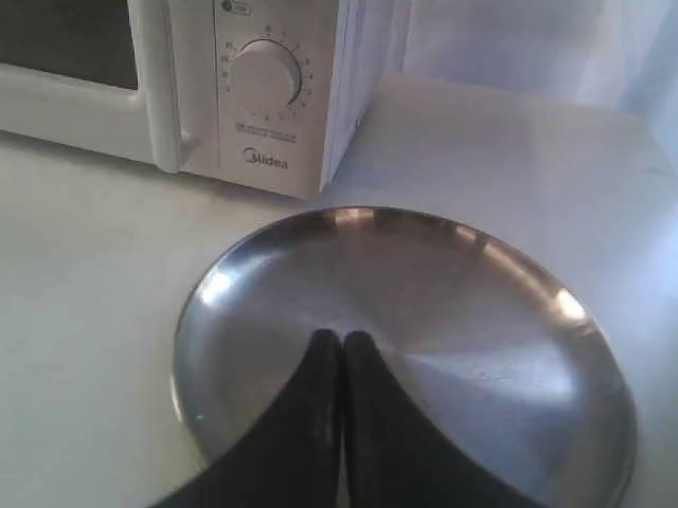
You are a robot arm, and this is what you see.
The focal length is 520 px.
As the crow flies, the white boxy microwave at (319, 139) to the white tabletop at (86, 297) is 19.0 centimetres.
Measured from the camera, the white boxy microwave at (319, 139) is 38.4 centimetres away.
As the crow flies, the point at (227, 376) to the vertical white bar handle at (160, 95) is 20.3 centimetres.
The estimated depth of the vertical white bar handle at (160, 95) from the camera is 37.0 centimetres.
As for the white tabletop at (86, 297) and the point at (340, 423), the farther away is the white tabletop at (86, 297).
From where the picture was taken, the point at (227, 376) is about 29.4 centimetres away.
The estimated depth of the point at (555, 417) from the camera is 30.0 centimetres.
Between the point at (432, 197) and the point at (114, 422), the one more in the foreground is the point at (114, 422).
